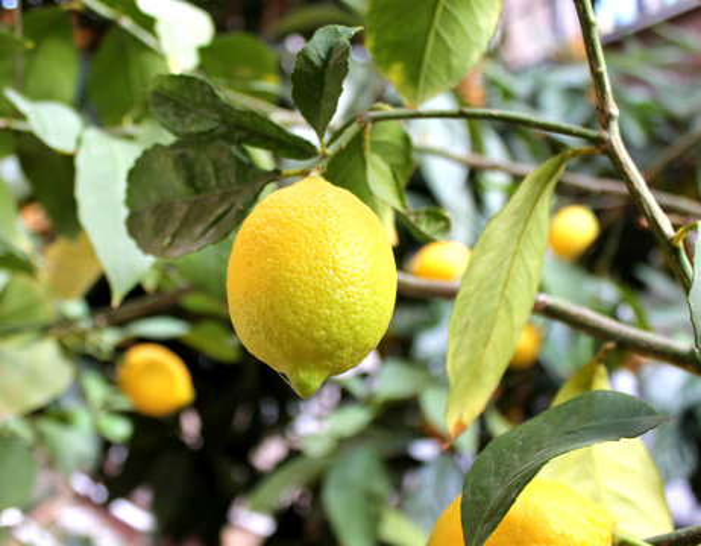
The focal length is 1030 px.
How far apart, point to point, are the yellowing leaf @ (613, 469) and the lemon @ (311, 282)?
Just about 7.0 inches.
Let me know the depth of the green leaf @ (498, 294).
Maybe 17.9 inches.
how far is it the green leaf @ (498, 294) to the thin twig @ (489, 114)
3.4 inches or so.
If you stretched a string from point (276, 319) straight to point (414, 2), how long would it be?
About 6.9 inches.
